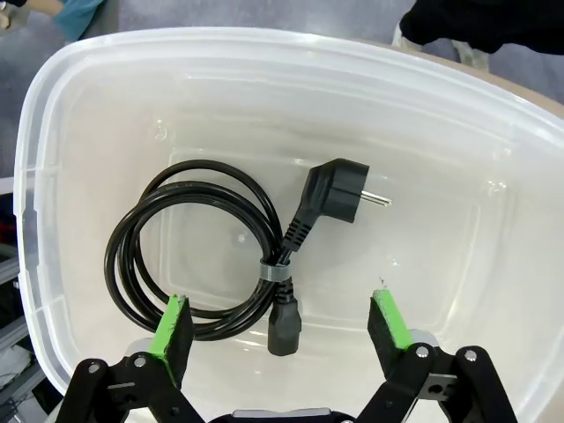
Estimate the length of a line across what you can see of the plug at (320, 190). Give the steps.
True size ≈ 3.2 cm
Opposite edges: (310, 170), (334, 218)
Size in the image = √((334 − 310)² + (218 − 170)²) = 54 px
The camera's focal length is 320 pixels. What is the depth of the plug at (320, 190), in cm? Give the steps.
Depth = focal length × true size / size in the image = 320 × 3.2 / 54 = 19.0 cm
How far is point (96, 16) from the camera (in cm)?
104.4
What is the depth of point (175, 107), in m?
0.199
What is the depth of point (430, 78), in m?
0.110
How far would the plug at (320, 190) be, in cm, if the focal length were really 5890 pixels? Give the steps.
Depth = focal length × true size / size in the image = 5890 × 3.2 / 54 = 349.0 cm
